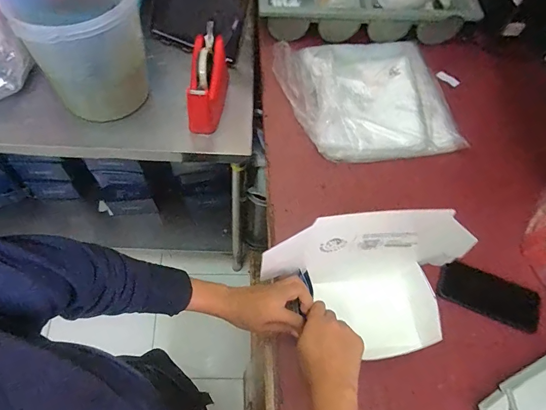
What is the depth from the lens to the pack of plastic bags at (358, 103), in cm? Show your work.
Edges: (274, 46), (467, 146)
Actual size parallel to the image plane: about 48.6 cm
Size in the image = sqrt((467 - 274)^2 + (146 - 46)^2) = 217 px
Focal length: about 360 px
Distance = focal length * actual size / size in the image = 360 * 48.6 / 217 = 80.6 cm
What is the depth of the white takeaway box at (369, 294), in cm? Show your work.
Edges: (262, 255), (464, 255)
Actual size parallel to the image plane: about 27.3 cm
Size in the image = 464 - 262 = 202 px
Distance = focal length * actual size / size in the image = 360 * 27.3 / 202 = 48.7 cm
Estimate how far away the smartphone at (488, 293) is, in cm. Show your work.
Edges: (439, 276), (540, 316)
Actual size parallel to the image plane: about 18.7 cm
Size in the image = sqrt((540 - 439)^2 + (316 - 276)^2) = 109 px
Distance = focal length * actual size / size in the image = 360 * 18.7 / 109 = 61.8 cm
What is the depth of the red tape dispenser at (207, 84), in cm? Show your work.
Edges: (211, 21), (194, 134)
Actual size parallel to the image plane: about 25.5 cm
Size in the image = sqrt((211 - 194)^2 + (134 - 21)^2) = 114 px
Distance = focal length * actual size / size in the image = 360 * 25.5 / 114 = 80.5 cm
